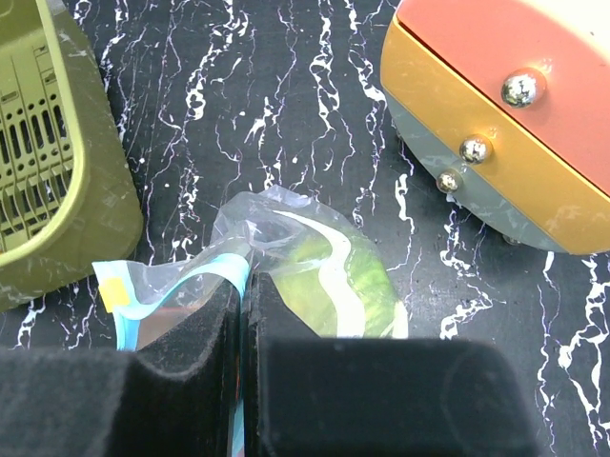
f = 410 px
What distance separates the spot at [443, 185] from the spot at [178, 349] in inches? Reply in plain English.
Close to 14.0 inches.
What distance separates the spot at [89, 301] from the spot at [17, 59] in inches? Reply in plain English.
Close to 13.5 inches.
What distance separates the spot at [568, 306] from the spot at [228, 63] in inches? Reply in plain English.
Close to 18.1 inches.
